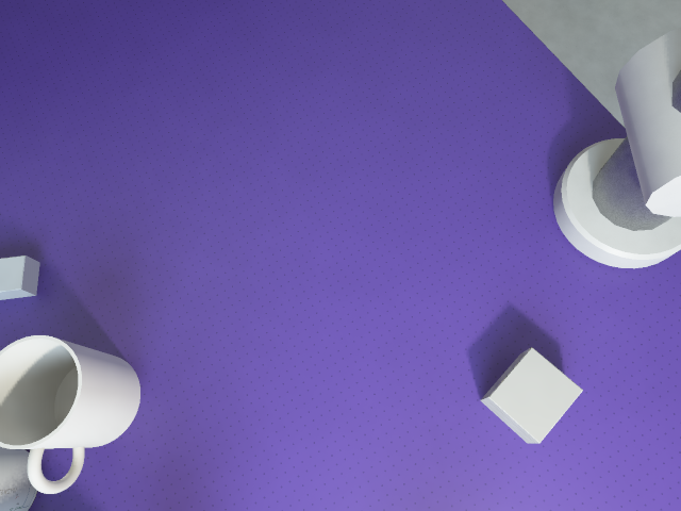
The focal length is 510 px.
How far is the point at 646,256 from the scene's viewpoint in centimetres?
48.8

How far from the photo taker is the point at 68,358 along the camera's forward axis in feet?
1.663

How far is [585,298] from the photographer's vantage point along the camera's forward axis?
20.18 inches

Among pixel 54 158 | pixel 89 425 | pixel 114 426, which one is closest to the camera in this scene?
pixel 89 425

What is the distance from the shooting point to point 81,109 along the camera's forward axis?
0.648 metres

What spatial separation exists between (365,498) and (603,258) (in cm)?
32.9

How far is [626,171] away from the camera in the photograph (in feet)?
1.459

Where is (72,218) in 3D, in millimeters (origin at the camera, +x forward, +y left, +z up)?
(595, 313, 43)

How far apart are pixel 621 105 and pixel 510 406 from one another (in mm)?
272

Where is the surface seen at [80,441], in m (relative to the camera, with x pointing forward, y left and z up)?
(0.452, 0.231, -0.165)

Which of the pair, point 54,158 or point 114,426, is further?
point 54,158

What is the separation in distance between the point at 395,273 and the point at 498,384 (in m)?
0.153

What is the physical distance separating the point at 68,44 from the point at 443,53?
1.639 ft

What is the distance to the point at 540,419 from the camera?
43.8 cm

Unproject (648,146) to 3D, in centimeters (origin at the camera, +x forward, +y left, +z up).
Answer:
(38.4, -23.3, 8.2)

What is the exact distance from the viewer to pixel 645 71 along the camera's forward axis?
1.275 feet

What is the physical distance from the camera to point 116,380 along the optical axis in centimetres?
47.6

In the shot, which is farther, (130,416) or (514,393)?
(130,416)

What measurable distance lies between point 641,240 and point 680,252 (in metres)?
0.064

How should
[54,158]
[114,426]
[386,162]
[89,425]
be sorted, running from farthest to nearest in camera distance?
1. [54,158]
2. [386,162]
3. [114,426]
4. [89,425]

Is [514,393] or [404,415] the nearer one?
[514,393]

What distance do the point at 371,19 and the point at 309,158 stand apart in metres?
0.215

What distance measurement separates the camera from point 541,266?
0.528 metres
